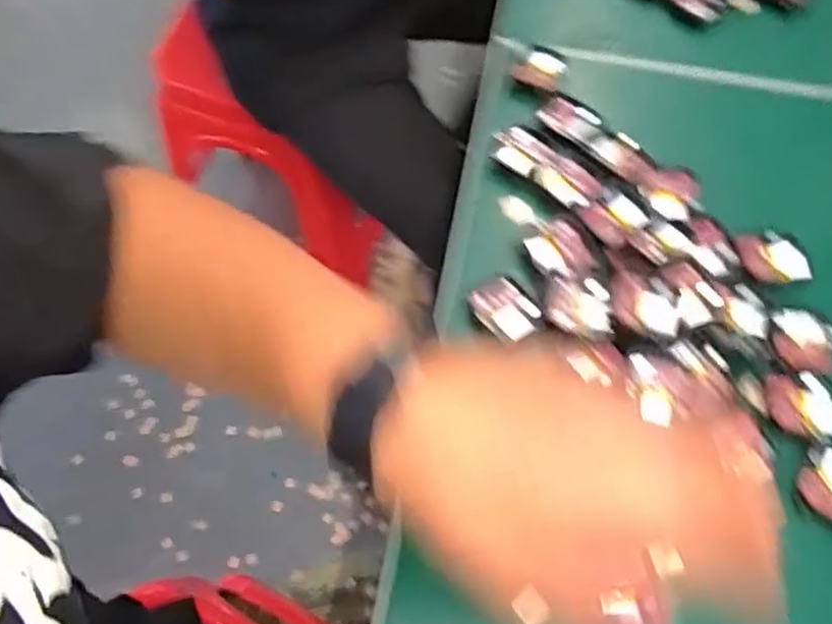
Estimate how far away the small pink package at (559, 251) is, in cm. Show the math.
Opposite edges: (524, 252), (595, 252)
Real size ≈ 4.6 cm
Apparent size = 595 - 524 = 71 px
Focal length ≈ 680 px
Distance from the camera = focal length * real size / apparent size = 680 * 4.6 / 71 = 44.1 cm
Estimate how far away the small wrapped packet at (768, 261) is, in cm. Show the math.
Opposite edges: (738, 258), (809, 259)
Real size ≈ 4.6 cm
Apparent size = sqrt((809 - 738)^2 + (259 - 258)^2) = 71 px
Distance from the camera = focal length * real size / apparent size = 680 * 4.6 / 71 = 44.1 cm
